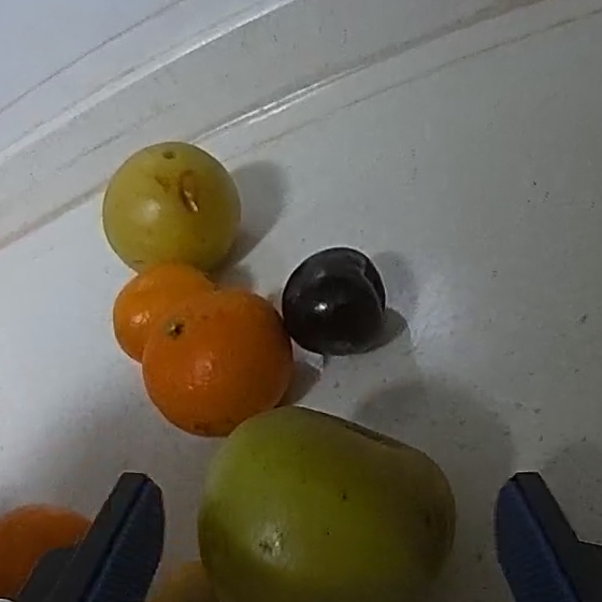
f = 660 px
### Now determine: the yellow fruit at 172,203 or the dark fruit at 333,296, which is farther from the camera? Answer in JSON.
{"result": "yellow fruit"}

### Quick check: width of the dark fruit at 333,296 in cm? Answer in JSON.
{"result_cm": 2.6}

